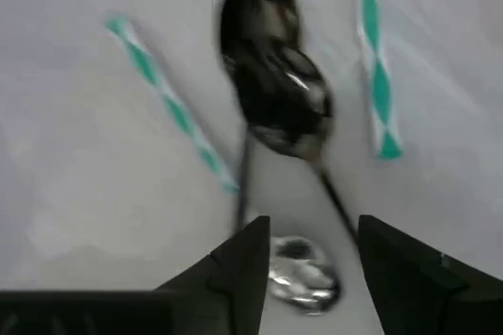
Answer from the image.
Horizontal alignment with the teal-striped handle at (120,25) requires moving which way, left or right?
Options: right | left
left
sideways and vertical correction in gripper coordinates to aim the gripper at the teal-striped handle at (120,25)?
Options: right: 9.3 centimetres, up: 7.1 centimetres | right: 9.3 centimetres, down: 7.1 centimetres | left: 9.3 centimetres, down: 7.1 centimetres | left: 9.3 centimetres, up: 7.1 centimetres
left: 9.3 centimetres, up: 7.1 centimetres
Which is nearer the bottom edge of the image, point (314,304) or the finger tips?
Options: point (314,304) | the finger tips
point (314,304)
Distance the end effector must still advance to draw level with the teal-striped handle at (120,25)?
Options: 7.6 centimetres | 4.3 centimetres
7.6 centimetres
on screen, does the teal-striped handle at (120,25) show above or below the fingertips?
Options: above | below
above
